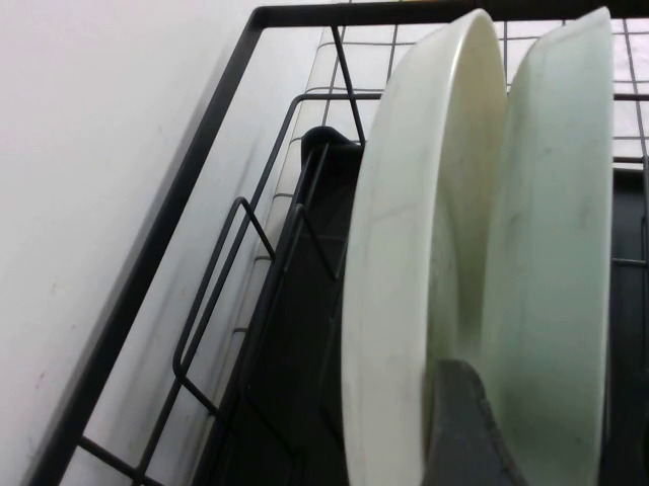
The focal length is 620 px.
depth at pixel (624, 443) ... 28.0cm
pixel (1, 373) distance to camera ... 20.5cm
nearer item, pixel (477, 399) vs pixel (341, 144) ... pixel (477, 399)
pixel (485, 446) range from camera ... 8.3cm
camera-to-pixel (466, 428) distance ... 8.7cm
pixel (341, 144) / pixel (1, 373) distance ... 26.1cm
